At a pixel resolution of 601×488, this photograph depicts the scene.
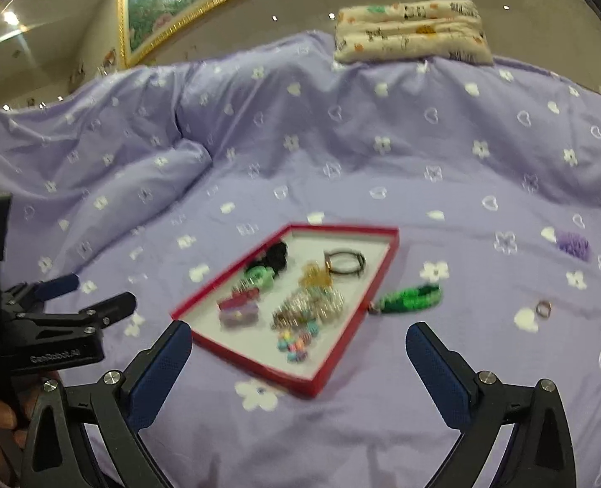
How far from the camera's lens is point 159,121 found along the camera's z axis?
0.840 metres

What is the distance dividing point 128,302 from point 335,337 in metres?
0.198

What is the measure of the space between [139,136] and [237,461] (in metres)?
1.054

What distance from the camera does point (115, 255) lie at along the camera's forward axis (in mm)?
529

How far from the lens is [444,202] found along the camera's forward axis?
452mm

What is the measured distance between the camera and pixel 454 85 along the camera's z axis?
1.504 feet

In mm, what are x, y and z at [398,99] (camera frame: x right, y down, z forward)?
(245, -362, 537)

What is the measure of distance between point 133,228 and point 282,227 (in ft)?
1.517

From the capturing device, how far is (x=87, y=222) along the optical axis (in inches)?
20.51

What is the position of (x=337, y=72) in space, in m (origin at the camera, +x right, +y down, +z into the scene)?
(0.098, -0.454, 0.566)

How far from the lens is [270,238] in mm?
456

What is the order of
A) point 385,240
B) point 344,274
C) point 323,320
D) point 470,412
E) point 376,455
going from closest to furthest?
1. point 470,412
2. point 376,455
3. point 323,320
4. point 344,274
5. point 385,240

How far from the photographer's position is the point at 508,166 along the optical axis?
0.421m

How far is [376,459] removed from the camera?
12.8 centimetres

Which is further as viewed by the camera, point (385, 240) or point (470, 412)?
point (385, 240)

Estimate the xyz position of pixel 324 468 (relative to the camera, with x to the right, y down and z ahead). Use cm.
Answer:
(1.8, 15.8, 12.9)

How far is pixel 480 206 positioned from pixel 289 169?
0.476m

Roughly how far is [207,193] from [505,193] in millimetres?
799

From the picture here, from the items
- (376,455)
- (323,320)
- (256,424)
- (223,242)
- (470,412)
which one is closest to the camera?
(470,412)

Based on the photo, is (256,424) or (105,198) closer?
(256,424)

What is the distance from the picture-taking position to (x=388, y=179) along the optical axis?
0.556 meters

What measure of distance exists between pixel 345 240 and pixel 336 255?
6.8cm

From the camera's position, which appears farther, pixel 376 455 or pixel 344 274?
pixel 344 274
